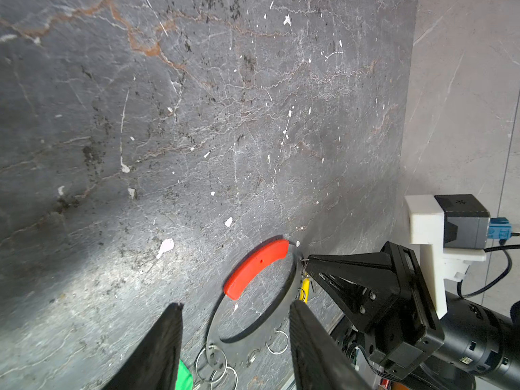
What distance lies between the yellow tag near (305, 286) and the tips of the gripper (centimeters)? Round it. about 21 cm
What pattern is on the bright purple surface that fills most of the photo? The surface is grey, not purple, with a cracked, marbled pattern.
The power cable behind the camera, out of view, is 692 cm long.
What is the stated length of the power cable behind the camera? 692 cm
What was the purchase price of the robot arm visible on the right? The price of the robot arm cannot be determined from the photo.
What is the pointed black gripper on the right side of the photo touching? It is touching a dark, curved band that has a red-orange piece on it.
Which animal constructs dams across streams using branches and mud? The beaver
